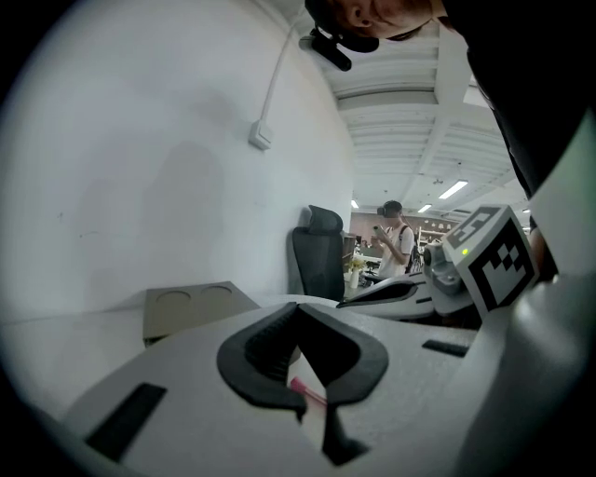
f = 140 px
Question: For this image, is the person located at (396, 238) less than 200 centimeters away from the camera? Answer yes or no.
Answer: Yes.

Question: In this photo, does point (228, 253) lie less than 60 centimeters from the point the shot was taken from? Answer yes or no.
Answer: Yes.

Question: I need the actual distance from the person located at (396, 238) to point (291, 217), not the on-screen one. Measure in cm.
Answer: 121.1 centimeters.

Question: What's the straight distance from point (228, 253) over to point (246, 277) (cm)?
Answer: 13.2 centimeters.

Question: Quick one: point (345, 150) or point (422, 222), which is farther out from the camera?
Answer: Point (422, 222).

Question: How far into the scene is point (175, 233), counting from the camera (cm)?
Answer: 29.7 centimeters.

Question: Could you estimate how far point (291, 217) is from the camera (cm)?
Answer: 75.1 centimeters.

